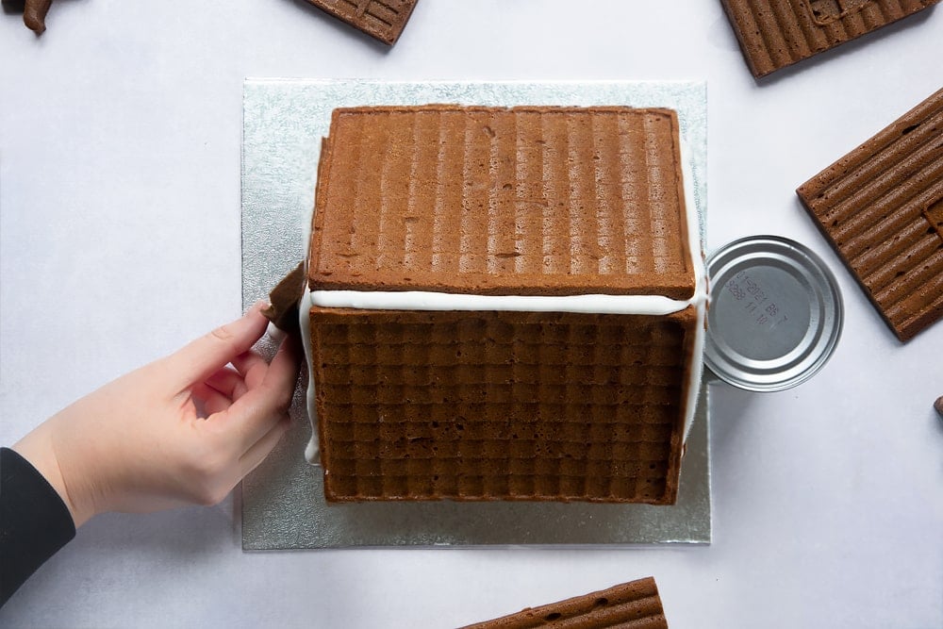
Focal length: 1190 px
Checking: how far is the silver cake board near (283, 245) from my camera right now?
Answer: That's 25 in.
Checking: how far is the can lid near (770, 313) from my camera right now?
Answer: That's 23 in.
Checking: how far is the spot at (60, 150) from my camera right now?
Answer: That's 26 in.
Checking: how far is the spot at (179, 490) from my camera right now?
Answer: That's 23 in.
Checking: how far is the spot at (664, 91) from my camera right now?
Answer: That's 25 in.
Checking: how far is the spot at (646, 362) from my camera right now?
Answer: That's 21 in.
